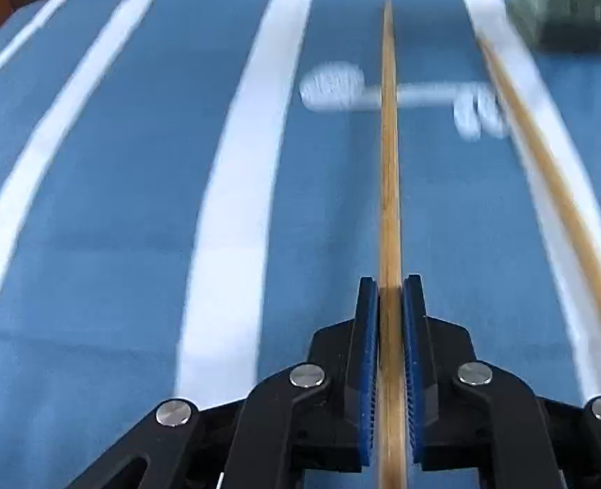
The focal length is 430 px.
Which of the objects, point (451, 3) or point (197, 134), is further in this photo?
point (451, 3)

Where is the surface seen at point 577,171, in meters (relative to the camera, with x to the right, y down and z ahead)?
(0.117, -0.029, 0.156)

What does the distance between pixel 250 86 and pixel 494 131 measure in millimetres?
123

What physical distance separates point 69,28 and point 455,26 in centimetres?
30.2

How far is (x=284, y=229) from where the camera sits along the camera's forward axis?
0.163 m

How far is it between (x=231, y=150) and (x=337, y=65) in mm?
75

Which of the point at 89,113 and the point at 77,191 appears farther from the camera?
the point at 89,113

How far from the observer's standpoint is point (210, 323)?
146 mm

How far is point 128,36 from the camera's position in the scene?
0.867 ft

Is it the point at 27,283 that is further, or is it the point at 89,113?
the point at 89,113

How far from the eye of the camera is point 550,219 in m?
0.146

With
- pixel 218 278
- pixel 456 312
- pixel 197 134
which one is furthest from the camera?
pixel 197 134

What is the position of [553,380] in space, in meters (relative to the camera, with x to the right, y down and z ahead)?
(0.077, 0.046, 0.116)

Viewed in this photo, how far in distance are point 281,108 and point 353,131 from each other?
0.039 meters

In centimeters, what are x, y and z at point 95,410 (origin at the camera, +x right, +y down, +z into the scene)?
(-7.4, 6.0, 13.4)

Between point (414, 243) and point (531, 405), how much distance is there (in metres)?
0.094

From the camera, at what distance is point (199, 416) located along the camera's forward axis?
0.071 meters

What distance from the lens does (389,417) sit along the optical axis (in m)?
0.101

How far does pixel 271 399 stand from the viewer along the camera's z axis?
0.072 m

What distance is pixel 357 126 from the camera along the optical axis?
7.32 inches

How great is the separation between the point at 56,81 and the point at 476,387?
299 mm

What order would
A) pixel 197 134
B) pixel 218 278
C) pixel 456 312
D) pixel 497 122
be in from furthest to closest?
pixel 197 134 → pixel 497 122 → pixel 218 278 → pixel 456 312

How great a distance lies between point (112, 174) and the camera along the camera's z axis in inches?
7.53
